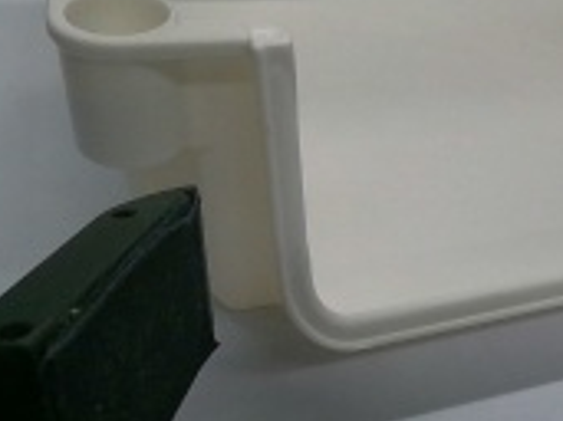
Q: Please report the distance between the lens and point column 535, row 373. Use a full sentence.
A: Point column 535, row 373 lies at roughly 162 millimeters from the camera.
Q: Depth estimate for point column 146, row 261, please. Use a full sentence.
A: The estimated depth of point column 146, row 261 from the camera is 86 millimeters.
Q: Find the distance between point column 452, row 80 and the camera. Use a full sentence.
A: In camera coordinates, point column 452, row 80 has a depth of 259 millimeters.
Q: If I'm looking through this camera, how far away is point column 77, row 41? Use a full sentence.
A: The z-distance from the camera to point column 77, row 41 is 115 millimeters.
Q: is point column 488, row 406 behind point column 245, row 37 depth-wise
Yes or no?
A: yes
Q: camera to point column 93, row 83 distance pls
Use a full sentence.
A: The camera sees point column 93, row 83 at a depth of 120 millimeters.
